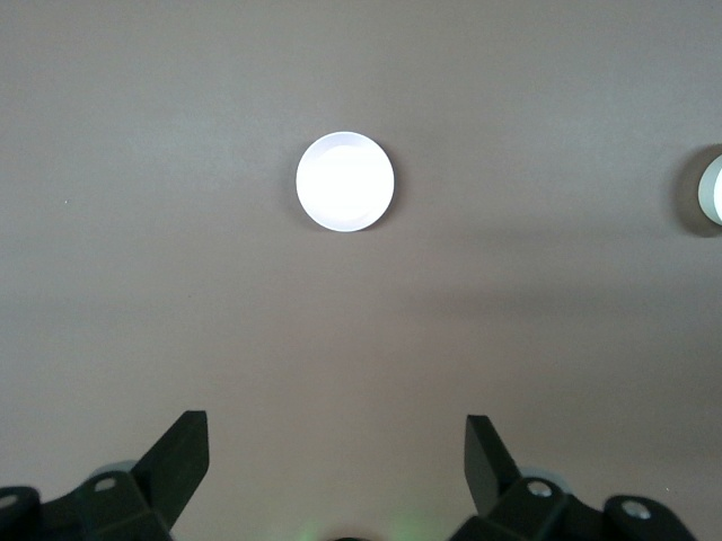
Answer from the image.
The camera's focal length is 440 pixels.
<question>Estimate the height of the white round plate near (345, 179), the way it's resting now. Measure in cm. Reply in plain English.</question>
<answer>Its top is 2.5cm up.</answer>
